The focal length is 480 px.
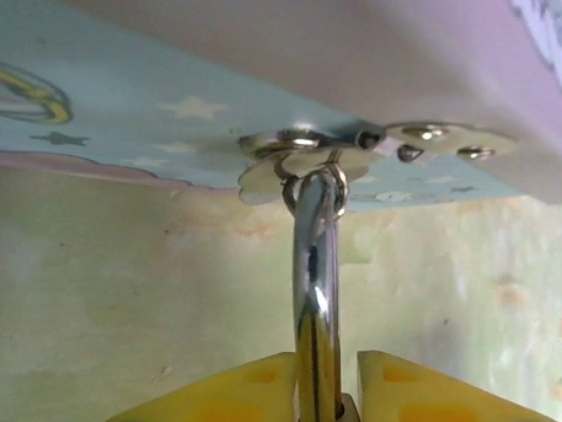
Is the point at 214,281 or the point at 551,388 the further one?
the point at 551,388

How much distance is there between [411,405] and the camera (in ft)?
0.227

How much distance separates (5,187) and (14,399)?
3.3cm

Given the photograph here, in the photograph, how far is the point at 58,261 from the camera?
8.5 centimetres

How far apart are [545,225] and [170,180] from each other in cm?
36.9

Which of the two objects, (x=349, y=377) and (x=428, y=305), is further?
(x=428, y=305)

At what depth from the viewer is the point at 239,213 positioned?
0.386 ft

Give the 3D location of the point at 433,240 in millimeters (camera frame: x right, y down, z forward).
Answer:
(66, 13, 204)

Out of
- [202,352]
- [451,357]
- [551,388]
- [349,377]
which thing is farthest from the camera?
[551,388]

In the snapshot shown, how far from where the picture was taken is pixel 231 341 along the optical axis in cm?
11.4

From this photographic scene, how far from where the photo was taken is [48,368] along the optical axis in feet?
0.273

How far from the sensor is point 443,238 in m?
0.212

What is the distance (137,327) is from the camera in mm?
96

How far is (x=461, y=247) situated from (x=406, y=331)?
70mm

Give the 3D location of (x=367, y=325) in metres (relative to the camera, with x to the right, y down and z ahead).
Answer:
(0.028, 0.037, 0.158)

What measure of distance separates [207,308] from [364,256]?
68mm

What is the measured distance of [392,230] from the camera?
0.577 ft

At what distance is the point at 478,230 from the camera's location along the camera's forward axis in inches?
9.84

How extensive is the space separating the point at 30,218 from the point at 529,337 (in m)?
0.322

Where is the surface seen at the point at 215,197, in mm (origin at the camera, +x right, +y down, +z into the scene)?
(-15, -3, 113)

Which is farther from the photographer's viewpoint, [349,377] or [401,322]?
[401,322]

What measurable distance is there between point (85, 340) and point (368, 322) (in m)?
0.096

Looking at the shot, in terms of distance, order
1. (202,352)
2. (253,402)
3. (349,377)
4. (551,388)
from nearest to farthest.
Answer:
1. (253,402)
2. (202,352)
3. (349,377)
4. (551,388)
